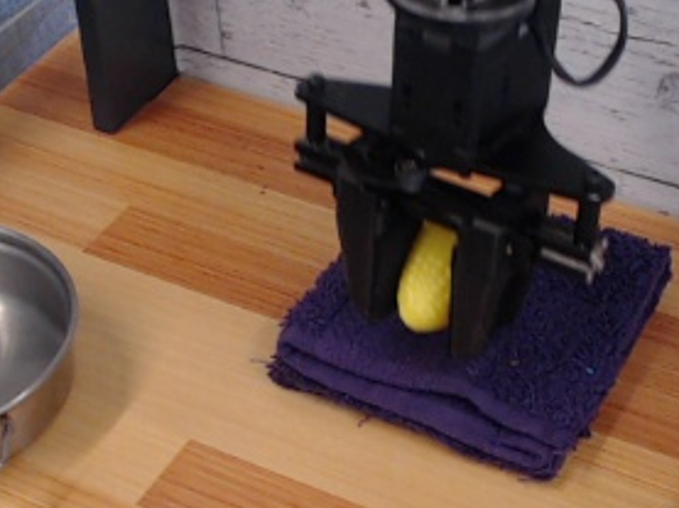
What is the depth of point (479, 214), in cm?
42.4
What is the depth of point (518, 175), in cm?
40.7
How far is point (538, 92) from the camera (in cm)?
43.1
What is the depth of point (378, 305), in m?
0.466
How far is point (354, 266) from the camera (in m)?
0.454
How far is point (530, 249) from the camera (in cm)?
42.3
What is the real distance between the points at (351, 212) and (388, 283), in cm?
3.2
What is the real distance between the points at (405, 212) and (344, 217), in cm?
2.2
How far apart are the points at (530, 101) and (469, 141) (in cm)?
3.2
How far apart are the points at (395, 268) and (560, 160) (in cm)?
7.3
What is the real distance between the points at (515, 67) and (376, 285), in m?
0.083
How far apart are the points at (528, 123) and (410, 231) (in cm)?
5.5
